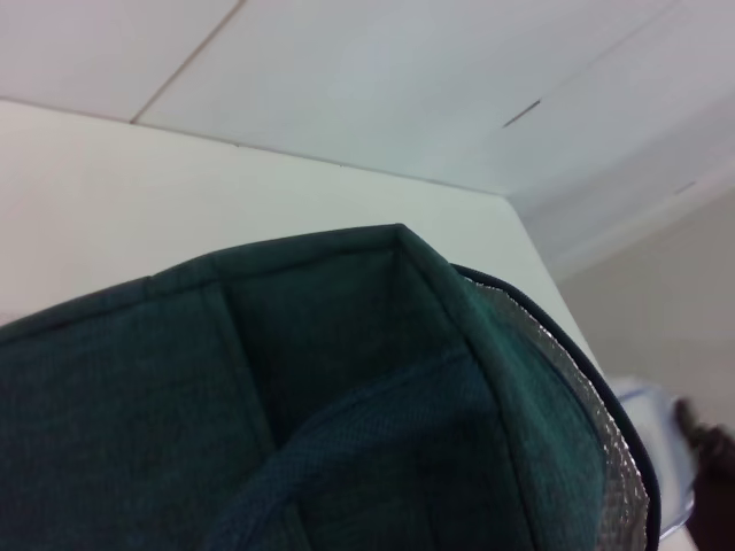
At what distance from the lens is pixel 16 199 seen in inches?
14.56

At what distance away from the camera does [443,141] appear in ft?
2.208

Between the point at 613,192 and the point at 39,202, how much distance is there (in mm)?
893

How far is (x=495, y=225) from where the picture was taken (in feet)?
2.773

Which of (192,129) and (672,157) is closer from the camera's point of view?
(192,129)

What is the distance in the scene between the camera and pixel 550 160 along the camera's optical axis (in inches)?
32.94

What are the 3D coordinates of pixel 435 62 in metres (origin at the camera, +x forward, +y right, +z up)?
(0.527, 0.057, 0.163)

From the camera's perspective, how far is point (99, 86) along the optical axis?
1.356ft

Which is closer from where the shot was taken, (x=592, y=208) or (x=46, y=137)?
(x=46, y=137)

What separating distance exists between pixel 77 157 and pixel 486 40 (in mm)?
302

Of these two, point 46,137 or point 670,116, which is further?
point 670,116

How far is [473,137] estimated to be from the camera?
687 mm

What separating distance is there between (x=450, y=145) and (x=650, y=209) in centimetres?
72.0

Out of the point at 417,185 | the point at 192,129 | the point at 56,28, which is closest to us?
the point at 56,28

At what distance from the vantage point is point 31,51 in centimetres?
36.9

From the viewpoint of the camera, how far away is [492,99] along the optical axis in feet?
2.045

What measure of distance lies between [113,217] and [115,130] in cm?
6.9

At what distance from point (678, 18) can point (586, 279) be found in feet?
3.260

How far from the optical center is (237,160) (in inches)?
20.71

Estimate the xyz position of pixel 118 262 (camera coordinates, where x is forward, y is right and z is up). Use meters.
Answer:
(0.399, -0.137, 0.009)

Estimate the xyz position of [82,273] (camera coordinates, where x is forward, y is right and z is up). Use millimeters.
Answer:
(377, -149, 3)

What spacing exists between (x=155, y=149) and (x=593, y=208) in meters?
0.820

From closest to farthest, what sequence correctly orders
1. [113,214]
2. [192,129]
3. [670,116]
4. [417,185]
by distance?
[113,214] < [192,129] < [417,185] < [670,116]
